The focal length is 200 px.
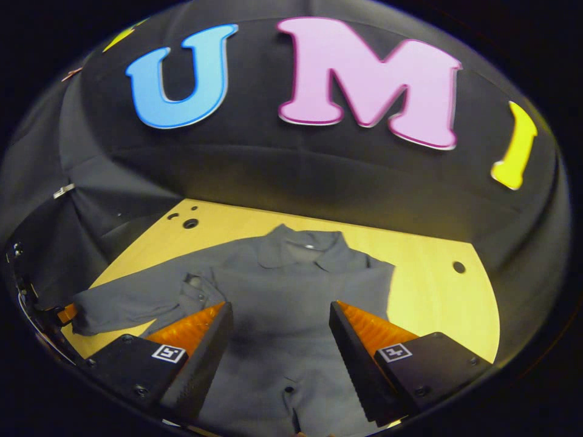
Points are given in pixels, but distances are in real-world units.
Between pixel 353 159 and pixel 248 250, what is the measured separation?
1.139 ft

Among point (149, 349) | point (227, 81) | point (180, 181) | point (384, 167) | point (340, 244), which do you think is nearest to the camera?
point (149, 349)

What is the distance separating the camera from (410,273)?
416 millimetres

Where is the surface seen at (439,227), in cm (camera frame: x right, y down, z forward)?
(47.1, 2.9, 48.5)

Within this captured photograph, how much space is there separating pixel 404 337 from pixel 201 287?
0.358m

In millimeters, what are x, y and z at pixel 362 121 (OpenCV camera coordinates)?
(139, -210, 313)

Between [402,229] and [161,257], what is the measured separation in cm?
72.4

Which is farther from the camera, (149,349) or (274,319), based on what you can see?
(274,319)

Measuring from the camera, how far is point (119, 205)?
0.607 m

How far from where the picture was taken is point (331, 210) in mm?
552

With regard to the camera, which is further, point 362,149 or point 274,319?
point 362,149

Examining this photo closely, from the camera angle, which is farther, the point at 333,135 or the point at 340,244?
the point at 340,244

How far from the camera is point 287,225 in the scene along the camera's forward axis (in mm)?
585

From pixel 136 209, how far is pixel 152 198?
10.5cm

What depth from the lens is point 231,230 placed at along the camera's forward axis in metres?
0.559

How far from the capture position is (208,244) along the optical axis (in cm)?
50.6

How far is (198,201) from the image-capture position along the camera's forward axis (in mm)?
707

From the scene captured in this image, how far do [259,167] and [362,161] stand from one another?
25.1 centimetres

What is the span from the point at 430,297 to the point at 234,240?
21.08 inches

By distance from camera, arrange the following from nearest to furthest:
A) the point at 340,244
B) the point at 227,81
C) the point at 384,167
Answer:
the point at 227,81 → the point at 384,167 → the point at 340,244

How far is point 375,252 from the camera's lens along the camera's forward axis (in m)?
0.486

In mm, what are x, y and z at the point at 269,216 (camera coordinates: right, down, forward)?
(-69, -8, 623)

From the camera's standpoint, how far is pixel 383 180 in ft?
1.364
